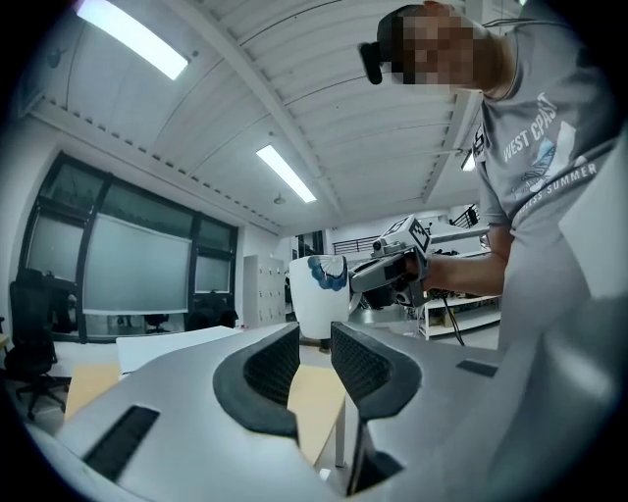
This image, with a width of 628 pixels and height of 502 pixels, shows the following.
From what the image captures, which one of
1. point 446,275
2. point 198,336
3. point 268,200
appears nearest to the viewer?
point 446,275

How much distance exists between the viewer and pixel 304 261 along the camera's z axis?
0.528ft

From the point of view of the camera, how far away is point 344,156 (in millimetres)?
1902

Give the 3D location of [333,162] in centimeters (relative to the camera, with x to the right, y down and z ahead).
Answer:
(26.4, -132.6, 201.5)

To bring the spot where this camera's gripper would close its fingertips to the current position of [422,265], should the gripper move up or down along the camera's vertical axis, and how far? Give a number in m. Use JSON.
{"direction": "up", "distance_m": 0.030}

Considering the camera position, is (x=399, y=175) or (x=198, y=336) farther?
(x=399, y=175)

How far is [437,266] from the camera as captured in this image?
234 mm

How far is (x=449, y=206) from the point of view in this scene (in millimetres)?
2650

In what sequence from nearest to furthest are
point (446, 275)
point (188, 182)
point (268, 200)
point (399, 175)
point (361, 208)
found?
point (446, 275)
point (188, 182)
point (399, 175)
point (268, 200)
point (361, 208)

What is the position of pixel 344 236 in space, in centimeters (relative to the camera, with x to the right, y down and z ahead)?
(105.7, -50.5, 523.9)

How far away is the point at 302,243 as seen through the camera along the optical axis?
205.72 inches

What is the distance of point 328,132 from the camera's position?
151.5cm

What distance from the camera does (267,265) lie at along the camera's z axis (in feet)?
9.702

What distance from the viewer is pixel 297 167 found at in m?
2.074

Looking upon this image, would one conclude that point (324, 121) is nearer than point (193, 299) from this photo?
Yes

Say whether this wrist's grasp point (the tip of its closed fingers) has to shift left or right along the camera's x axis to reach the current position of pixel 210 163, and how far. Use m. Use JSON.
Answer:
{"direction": "left", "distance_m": 1.536}

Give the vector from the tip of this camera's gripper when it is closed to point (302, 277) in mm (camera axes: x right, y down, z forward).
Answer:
(-22, -23, 51)

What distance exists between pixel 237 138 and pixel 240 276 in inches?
96.57

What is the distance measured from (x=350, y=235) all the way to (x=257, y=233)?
3.172 meters

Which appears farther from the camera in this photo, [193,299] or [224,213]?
[224,213]

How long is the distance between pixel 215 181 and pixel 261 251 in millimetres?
1854

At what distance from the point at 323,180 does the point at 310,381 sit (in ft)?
7.699

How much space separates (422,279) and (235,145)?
226.6 centimetres

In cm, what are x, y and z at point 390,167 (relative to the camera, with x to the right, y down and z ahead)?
(121.9, -137.3, 209.1)

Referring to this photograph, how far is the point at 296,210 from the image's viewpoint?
3.355 m

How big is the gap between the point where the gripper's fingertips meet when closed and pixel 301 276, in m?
0.062

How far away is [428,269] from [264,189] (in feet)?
9.209
